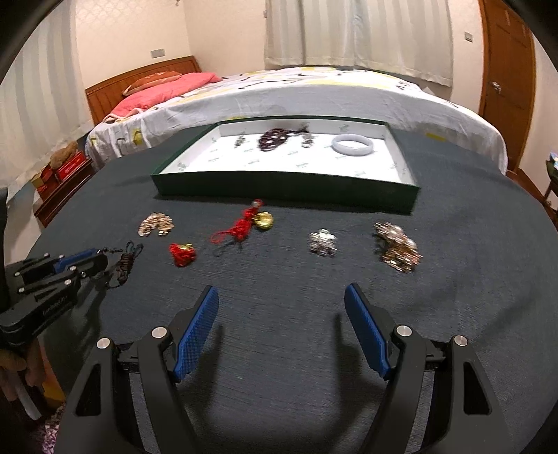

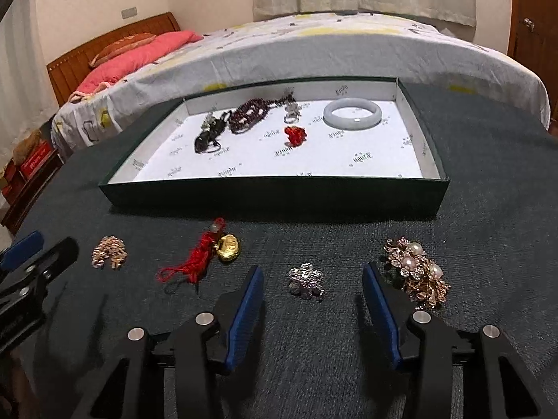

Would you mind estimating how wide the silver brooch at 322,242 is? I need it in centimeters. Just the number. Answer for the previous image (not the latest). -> 2.3
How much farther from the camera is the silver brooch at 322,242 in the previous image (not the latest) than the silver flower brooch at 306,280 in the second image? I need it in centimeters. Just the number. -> 3.5
